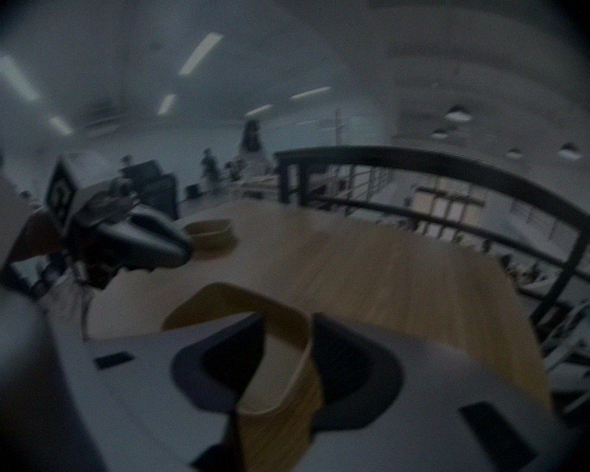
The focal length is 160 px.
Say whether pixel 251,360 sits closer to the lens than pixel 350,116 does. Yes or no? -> yes
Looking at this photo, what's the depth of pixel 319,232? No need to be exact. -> 0.47 metres
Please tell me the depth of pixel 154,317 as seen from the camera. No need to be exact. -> 0.20 metres
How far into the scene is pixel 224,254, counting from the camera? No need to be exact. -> 0.38 metres
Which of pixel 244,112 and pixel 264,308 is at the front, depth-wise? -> pixel 264,308
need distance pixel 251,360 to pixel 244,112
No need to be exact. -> 7.13 metres
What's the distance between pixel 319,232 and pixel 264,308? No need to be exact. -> 0.31 metres
